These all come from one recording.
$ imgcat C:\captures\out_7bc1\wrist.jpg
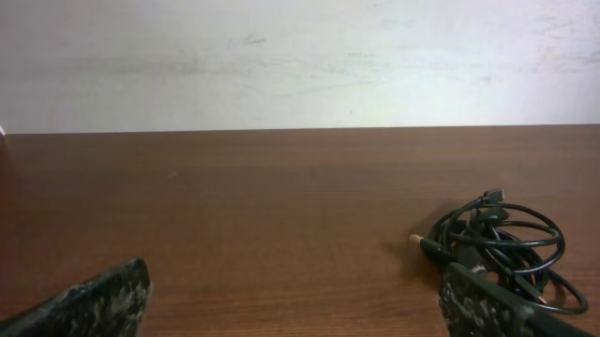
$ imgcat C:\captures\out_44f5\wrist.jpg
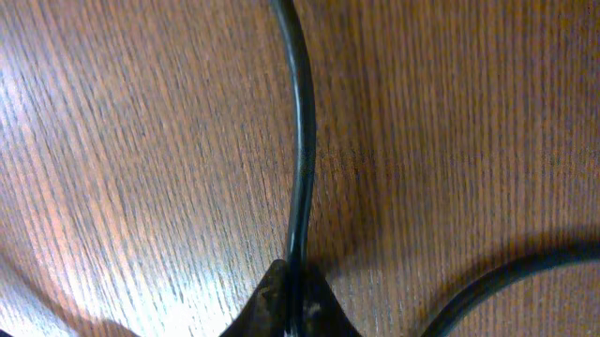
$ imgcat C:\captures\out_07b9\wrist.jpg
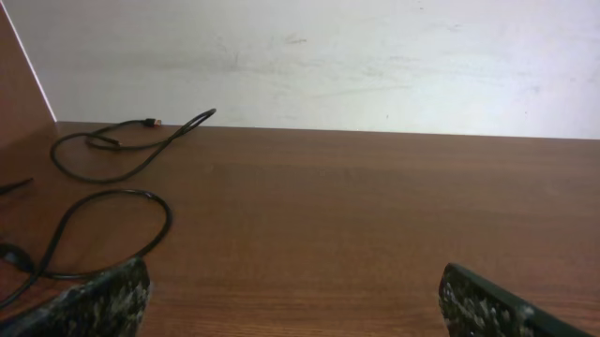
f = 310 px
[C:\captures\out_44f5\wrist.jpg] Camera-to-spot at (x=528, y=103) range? ~0.086 m
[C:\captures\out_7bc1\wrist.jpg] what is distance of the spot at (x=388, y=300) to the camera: ~0.278 m
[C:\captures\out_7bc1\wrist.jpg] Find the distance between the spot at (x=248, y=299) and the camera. ~0.279 m
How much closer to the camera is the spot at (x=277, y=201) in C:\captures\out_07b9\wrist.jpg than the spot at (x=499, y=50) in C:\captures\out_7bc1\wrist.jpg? 0.154 m
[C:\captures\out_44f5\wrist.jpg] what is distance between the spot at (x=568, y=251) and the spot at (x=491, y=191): ~0.032 m
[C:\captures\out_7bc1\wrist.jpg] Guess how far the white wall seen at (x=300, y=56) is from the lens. ~0.558 m
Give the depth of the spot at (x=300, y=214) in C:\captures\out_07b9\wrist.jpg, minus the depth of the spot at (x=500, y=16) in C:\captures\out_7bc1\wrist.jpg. -0.147 m
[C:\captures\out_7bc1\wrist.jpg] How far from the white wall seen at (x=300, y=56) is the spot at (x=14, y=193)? ~0.489 m
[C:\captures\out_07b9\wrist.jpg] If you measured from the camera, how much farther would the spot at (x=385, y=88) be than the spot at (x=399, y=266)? ~0.263 m
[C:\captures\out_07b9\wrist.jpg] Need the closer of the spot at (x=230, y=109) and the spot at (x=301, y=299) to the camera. The spot at (x=301, y=299)
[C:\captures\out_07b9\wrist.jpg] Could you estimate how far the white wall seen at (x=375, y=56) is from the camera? ~0.551 m
